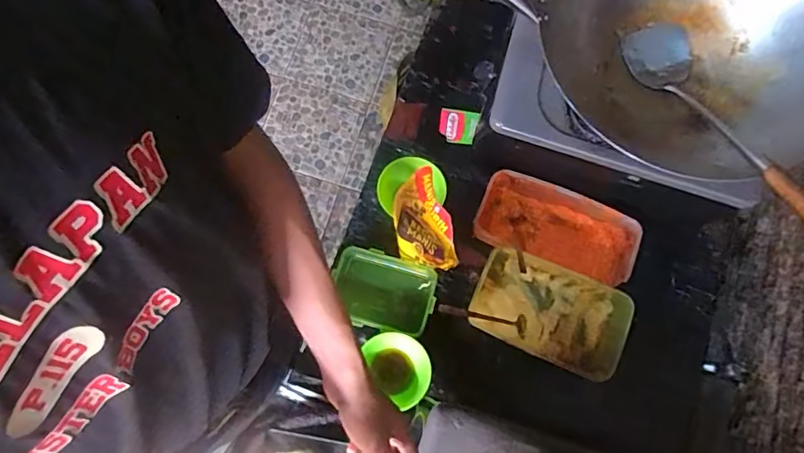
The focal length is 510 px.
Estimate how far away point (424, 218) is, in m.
0.717
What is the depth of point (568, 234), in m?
0.818
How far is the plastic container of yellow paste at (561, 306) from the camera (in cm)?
81.1
